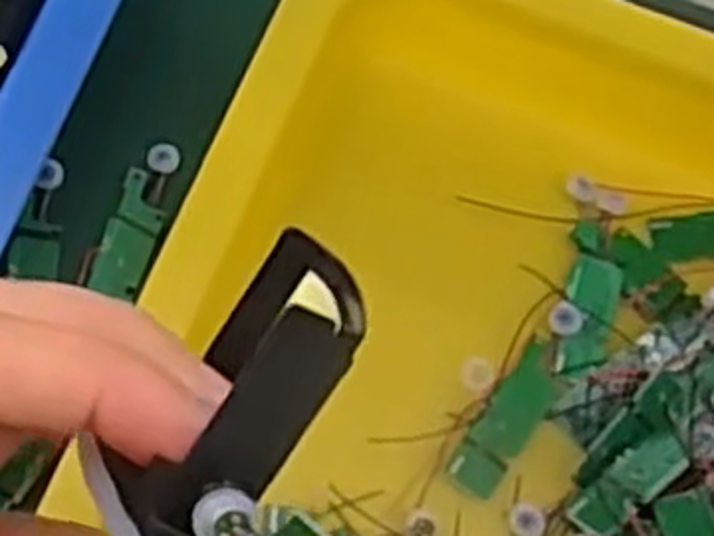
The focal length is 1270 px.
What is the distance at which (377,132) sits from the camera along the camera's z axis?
33.7 cm

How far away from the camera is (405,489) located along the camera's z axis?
316 millimetres

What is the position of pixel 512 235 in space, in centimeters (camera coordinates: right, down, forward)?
(3.9, -0.9, 34.2)

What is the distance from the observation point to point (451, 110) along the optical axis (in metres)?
0.344

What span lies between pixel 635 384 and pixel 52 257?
148mm

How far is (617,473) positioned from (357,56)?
117 millimetres

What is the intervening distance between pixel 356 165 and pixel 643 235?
0.250 feet

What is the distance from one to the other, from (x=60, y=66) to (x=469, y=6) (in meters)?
0.111

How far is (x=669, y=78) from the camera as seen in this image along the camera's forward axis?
346mm

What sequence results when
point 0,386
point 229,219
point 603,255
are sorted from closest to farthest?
point 0,386, point 229,219, point 603,255

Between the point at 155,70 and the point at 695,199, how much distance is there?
5.76 inches

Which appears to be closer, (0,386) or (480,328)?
(0,386)

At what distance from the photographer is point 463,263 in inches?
13.25

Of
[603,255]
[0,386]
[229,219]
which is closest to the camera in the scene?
[0,386]

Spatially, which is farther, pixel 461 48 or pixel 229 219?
pixel 461 48

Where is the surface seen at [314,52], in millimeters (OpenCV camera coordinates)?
(-11, -54, 322)

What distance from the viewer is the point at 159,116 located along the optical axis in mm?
343

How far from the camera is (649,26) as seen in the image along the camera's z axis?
1.129 ft

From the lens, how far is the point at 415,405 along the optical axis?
0.320 m

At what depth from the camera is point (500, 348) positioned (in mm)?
329

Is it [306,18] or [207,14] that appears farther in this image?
[207,14]

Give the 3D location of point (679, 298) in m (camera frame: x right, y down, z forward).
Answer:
(0.078, 0.006, 0.339)

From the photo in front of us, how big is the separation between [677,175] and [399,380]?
0.094 meters
